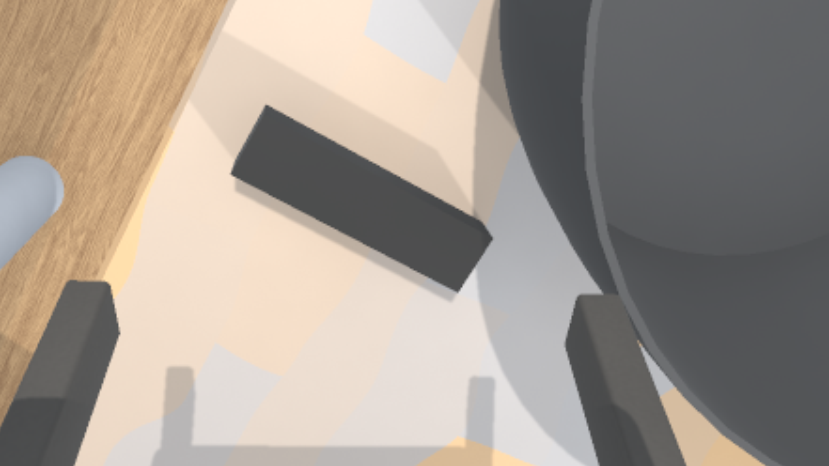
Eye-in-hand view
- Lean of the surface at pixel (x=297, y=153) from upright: 90 degrees
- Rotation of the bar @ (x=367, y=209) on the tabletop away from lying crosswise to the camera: 31 degrees
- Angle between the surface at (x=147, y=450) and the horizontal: 0 degrees
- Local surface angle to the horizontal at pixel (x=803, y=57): 0 degrees
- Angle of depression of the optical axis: 68 degrees
